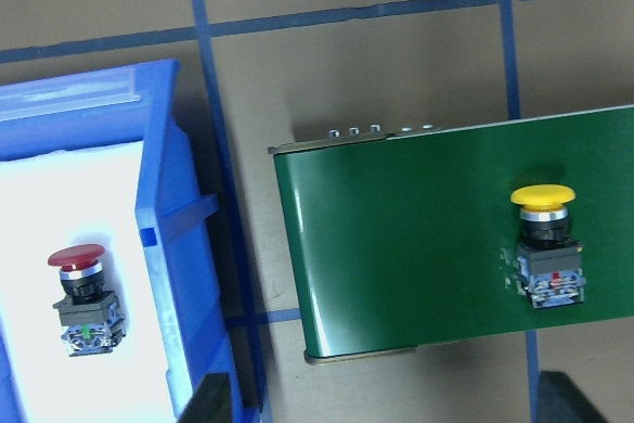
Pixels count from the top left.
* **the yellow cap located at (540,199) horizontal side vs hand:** right
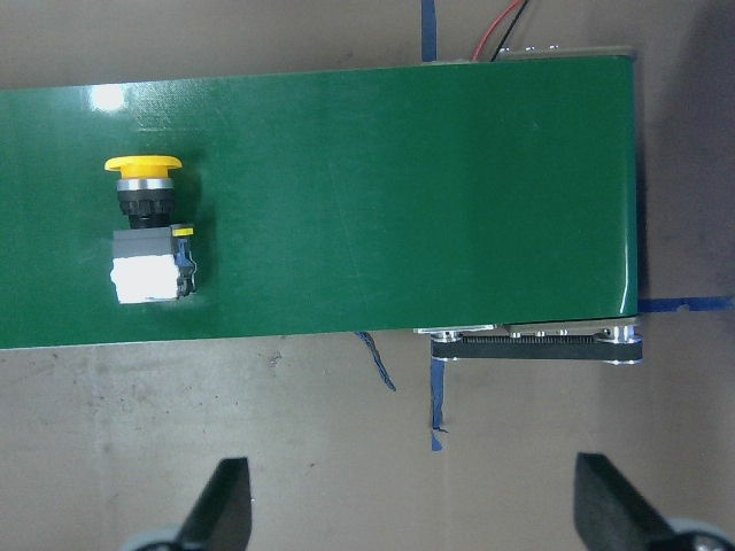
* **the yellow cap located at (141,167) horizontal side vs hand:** left
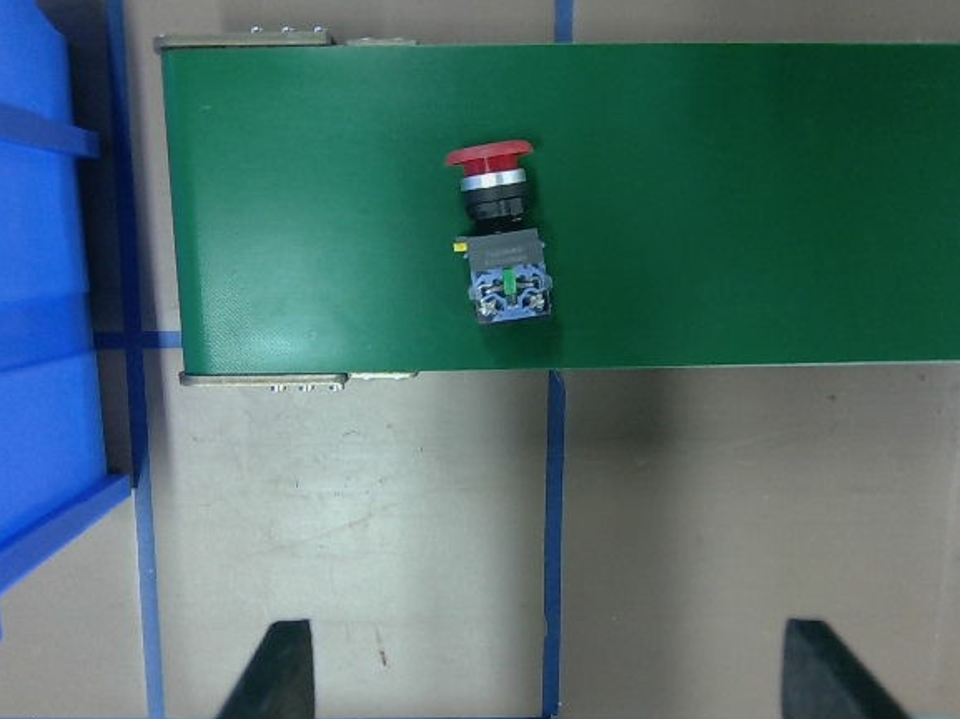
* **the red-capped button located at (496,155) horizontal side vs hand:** left
